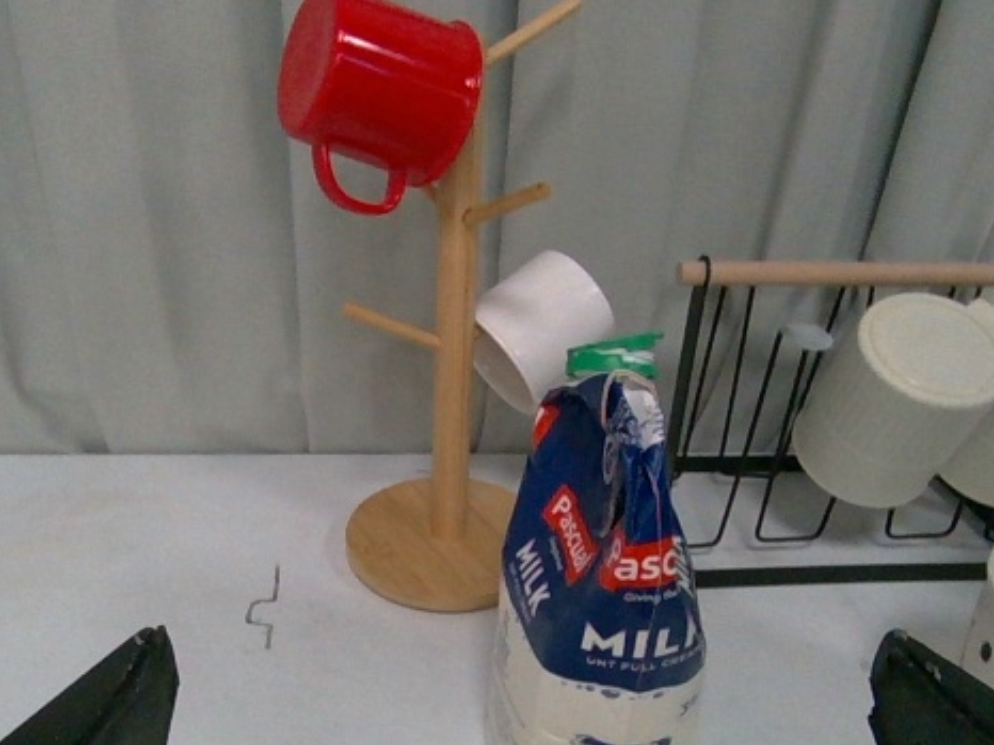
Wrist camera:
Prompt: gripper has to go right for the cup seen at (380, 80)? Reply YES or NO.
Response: NO

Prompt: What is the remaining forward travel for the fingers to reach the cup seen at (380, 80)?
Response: approx. 30 centimeters

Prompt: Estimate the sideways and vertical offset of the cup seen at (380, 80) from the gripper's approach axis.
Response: 3 centimeters left, 3 centimeters up

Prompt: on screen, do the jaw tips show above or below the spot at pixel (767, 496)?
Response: below

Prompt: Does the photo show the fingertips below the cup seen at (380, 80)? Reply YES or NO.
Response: YES

